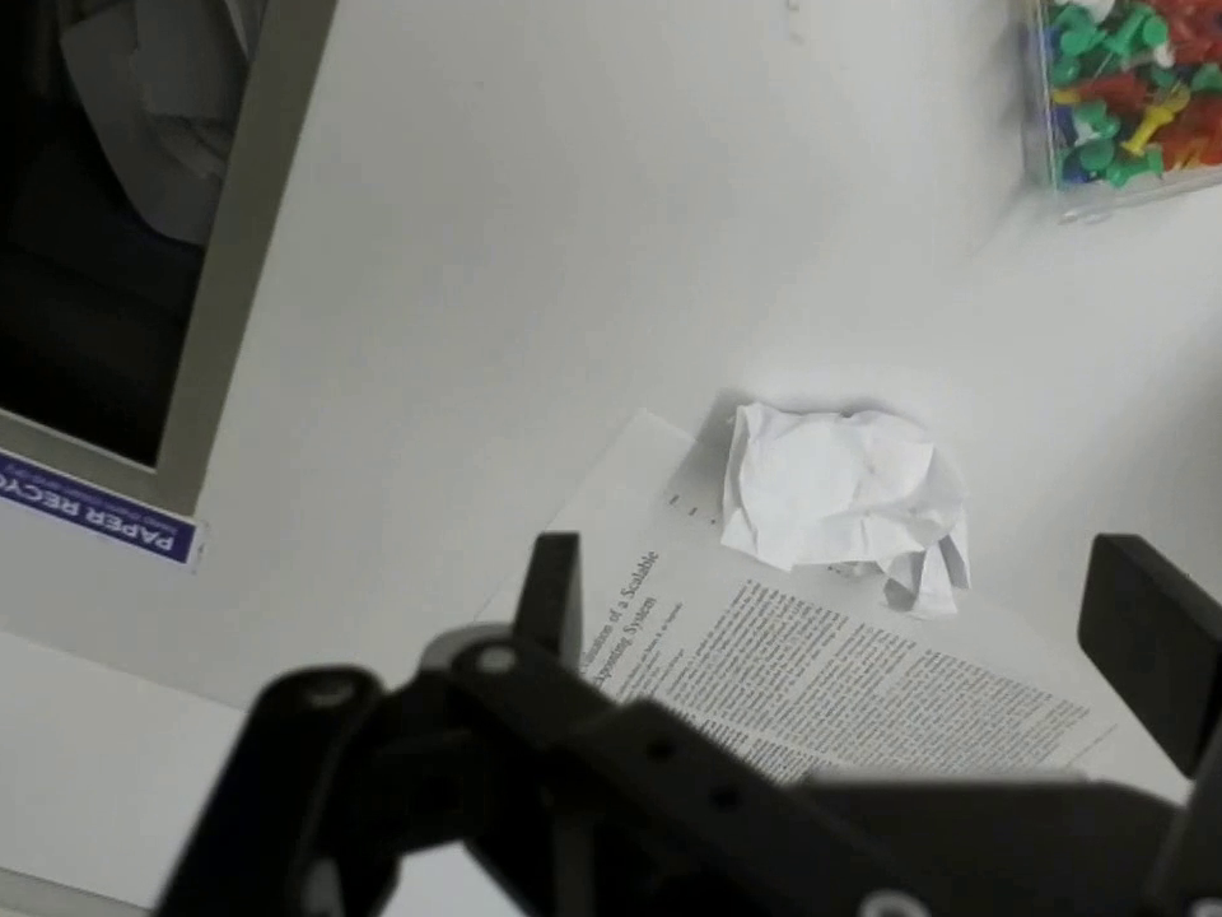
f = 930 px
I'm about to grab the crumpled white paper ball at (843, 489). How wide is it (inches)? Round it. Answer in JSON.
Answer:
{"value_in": 4}
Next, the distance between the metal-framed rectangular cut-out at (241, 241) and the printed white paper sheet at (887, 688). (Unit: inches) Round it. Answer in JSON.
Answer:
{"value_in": 13}
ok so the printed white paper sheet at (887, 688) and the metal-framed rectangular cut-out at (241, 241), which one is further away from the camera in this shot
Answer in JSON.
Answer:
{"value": "printed white paper sheet"}
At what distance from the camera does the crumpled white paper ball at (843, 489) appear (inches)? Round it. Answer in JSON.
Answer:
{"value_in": 14}
